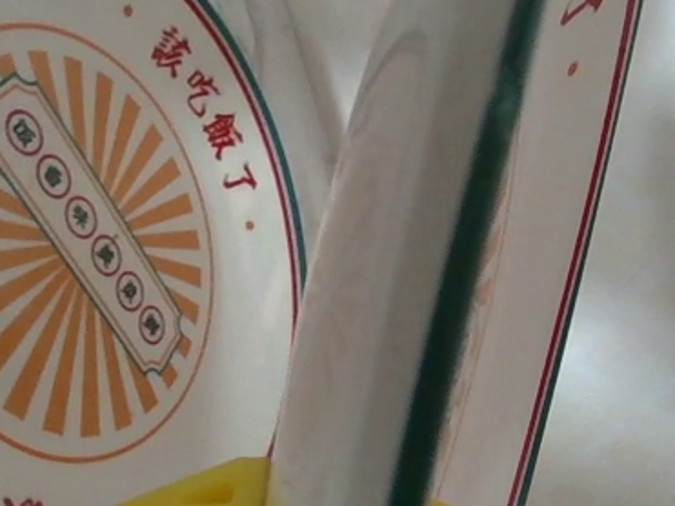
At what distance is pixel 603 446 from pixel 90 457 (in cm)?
31.8

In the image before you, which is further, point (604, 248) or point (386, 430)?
point (604, 248)

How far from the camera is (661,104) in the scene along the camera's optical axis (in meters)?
0.334

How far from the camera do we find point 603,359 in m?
0.393

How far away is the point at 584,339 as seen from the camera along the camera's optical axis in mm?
392

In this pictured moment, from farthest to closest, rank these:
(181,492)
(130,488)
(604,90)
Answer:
(130,488)
(604,90)
(181,492)

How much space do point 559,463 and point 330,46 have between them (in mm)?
275

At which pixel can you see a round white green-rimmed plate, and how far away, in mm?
[439,210], 55 mm

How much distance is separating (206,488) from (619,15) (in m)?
0.141

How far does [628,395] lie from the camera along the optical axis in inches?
15.58

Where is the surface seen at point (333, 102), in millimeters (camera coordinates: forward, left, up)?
(385, 2, 80)

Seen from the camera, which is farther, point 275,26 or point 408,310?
point 275,26

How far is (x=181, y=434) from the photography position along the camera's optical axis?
230mm

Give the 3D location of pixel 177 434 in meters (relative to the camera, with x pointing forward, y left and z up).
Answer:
(0.229, 0.053, -0.060)

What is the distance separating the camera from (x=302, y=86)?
373 millimetres

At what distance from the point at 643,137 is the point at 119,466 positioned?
0.274 m

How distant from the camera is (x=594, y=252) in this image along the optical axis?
1.216 ft

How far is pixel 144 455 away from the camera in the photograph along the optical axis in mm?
212
